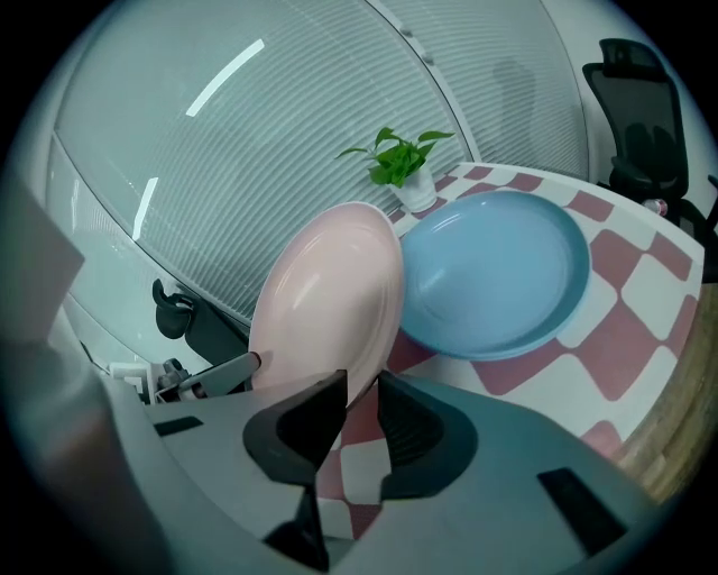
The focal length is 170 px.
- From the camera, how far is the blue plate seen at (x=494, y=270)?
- 18.2 cm
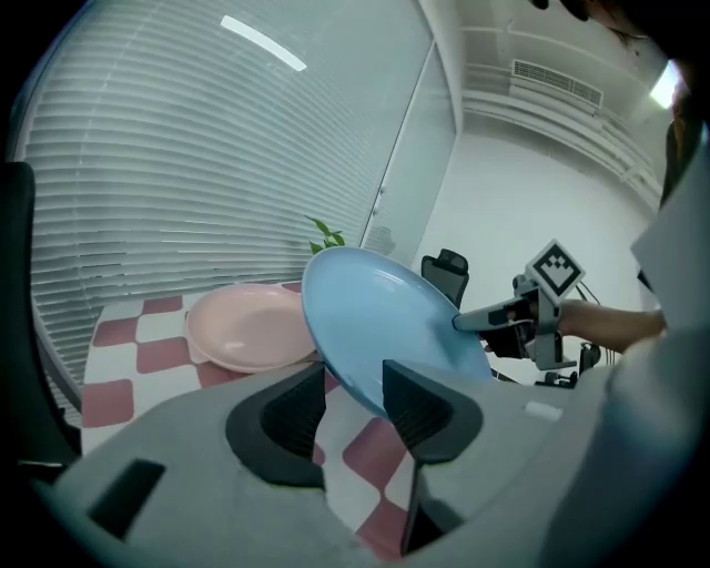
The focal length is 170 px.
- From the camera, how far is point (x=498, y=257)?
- 138.8 cm
